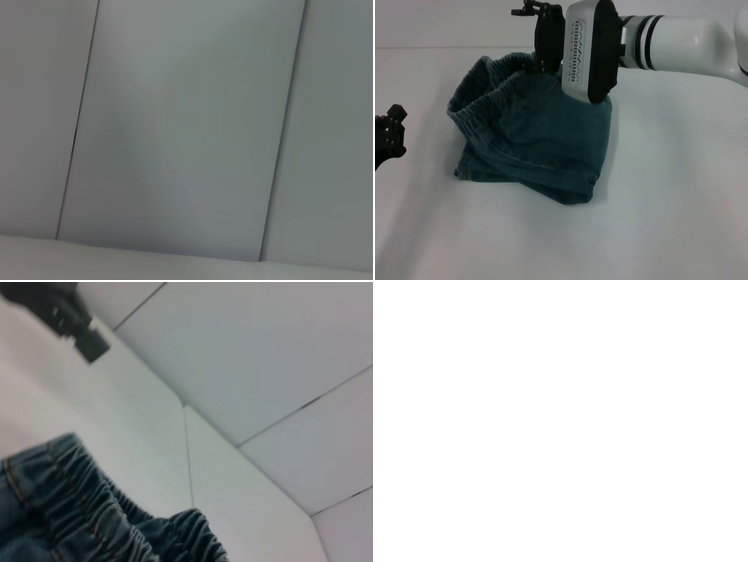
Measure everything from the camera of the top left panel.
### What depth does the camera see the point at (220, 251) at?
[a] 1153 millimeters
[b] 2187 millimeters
a

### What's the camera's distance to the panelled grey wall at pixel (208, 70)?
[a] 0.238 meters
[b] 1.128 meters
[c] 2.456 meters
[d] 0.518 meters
b

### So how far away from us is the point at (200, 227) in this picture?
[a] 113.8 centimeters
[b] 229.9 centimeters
a

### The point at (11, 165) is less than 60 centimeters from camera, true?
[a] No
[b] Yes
a

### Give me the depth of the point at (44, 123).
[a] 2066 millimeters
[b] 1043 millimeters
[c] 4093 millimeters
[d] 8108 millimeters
b

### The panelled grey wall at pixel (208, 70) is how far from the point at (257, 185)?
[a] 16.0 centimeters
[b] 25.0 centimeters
b

